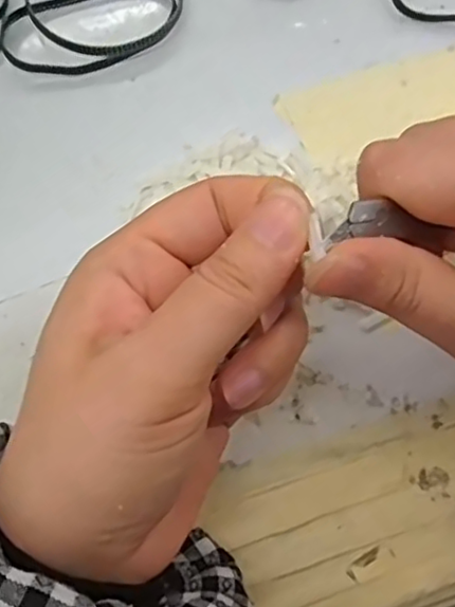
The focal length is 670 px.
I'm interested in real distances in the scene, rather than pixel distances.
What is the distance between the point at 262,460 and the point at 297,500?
1.8cm

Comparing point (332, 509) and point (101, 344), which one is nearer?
point (101, 344)

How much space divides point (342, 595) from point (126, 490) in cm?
10.9

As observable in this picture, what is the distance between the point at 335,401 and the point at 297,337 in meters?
0.063

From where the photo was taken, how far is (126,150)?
0.269 metres

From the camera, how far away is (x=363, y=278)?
0.547 feet

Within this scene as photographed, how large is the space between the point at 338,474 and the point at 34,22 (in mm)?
216

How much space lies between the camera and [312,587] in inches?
8.79

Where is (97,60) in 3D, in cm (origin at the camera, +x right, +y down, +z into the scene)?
(-5.3, -9.9, 27.5)

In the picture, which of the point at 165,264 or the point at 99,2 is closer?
the point at 165,264

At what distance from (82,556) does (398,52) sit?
0.763 ft

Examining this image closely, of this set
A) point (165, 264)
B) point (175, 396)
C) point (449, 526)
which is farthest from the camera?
point (449, 526)

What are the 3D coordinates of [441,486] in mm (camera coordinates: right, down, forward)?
(76, 65, 235)

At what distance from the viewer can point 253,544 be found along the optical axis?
22.5cm

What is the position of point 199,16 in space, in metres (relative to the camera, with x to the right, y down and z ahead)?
(-0.012, -0.121, 0.285)

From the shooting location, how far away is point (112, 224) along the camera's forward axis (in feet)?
0.855

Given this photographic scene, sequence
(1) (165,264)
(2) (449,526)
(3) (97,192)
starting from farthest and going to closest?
1. (3) (97,192)
2. (2) (449,526)
3. (1) (165,264)

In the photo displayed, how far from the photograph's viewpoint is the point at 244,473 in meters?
0.236

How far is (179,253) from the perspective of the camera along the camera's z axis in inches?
7.31

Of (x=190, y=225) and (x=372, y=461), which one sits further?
(x=372, y=461)

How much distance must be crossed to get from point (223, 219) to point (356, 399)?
3.68 inches

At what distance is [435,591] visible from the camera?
0.227 meters

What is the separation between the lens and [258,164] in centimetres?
26.6
